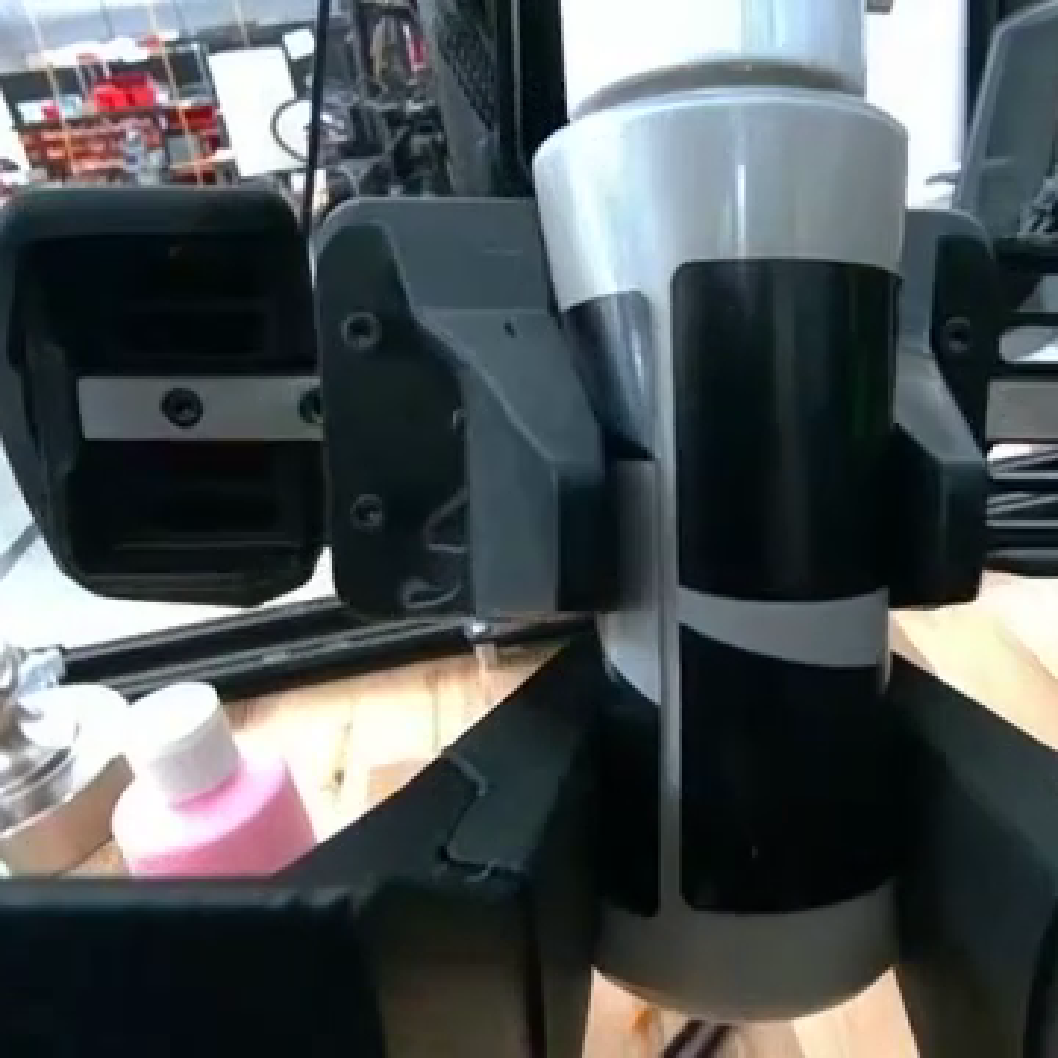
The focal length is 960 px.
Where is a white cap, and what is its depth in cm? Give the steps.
Location: (180, 739)
Endpoints: (159, 693), (199, 794)
Size in pixels = √((199 − 159)² + (794 − 693)²) = 109 px
Real size ≈ 3.2 cm
Distance = focal length × real size / size in pixels = 960 × 3.2 / 109 = 28.2 cm
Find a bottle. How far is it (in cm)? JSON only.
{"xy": [207, 818], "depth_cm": 26.4}
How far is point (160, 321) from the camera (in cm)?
14.2
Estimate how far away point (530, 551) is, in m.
0.084
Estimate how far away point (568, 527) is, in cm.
8.0
